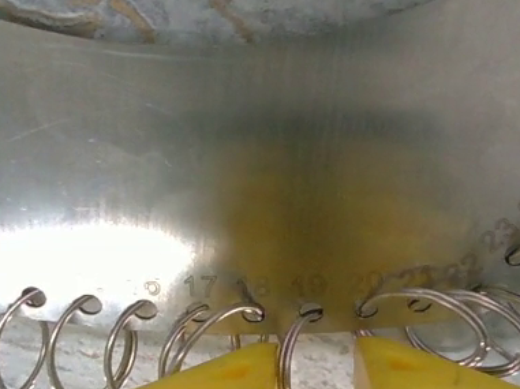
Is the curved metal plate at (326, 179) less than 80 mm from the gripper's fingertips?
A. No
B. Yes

B. Yes

